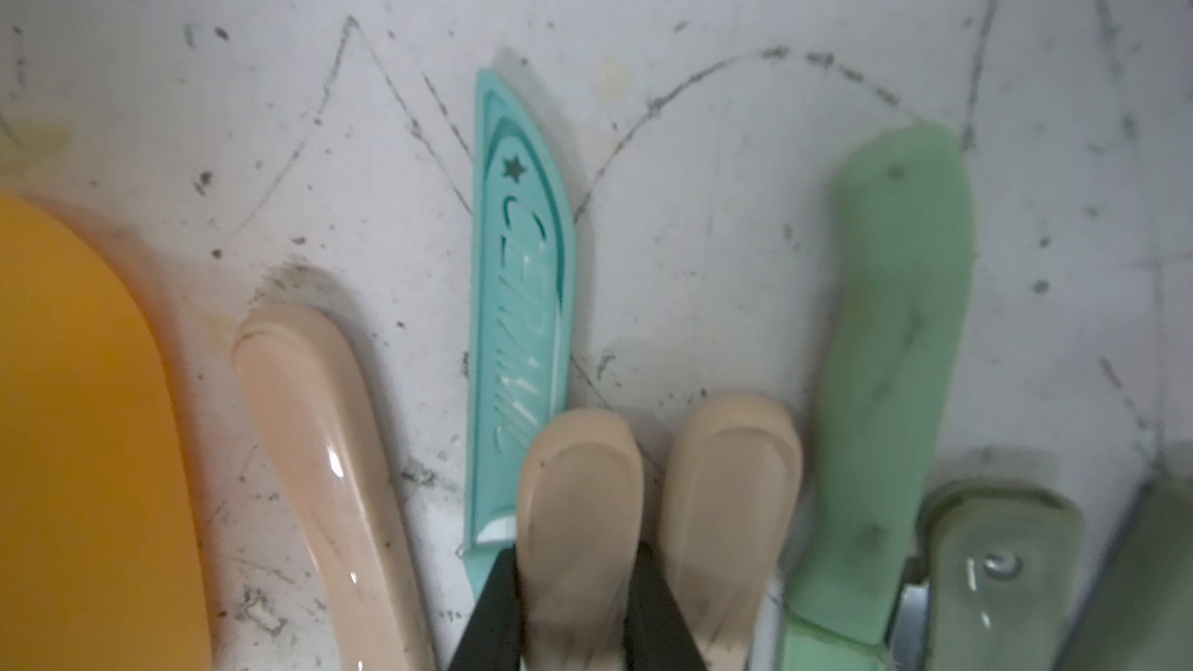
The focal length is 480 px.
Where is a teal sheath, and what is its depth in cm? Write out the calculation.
Pixel: (521, 298)
Edge pixels: (470, 333), (571, 336)
Size in pixels = √((571 - 470)² + (336 - 333)²) = 101 px
Physical size ≈ 1.9 cm
Distance from the camera = focal length × physical size / size in pixels = 480 × 1.9 / 101 = 9.0 cm
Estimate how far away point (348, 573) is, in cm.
10.1
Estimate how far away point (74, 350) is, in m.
0.087
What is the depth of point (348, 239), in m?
0.095
